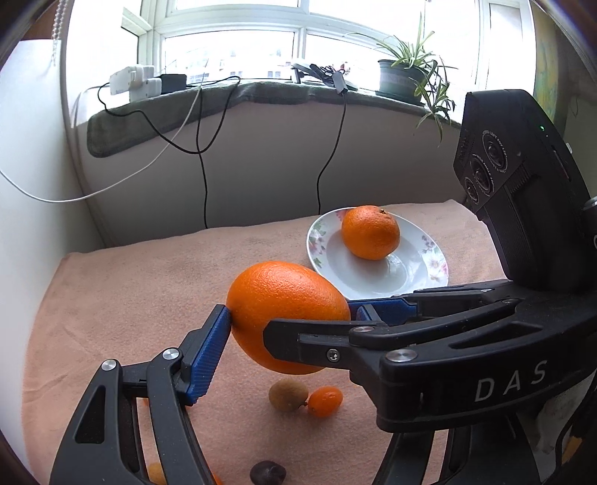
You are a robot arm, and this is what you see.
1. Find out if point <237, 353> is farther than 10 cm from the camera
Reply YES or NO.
YES.
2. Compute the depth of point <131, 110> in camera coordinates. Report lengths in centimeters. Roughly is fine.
27
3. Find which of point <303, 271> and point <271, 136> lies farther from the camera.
point <271, 136>
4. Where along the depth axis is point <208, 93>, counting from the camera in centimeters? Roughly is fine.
30
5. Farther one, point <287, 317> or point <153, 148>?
point <153, 148>
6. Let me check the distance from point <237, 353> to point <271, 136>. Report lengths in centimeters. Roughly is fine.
36
